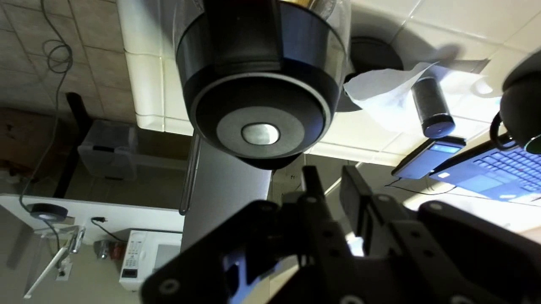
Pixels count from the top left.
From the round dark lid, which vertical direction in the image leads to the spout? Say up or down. Down.
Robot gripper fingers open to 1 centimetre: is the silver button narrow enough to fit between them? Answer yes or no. No.
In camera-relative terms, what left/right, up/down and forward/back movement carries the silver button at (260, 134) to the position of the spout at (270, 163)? Right by 0.7 centimetres, then down by 2.3 centimetres, then forward by 4.9 centimetres.
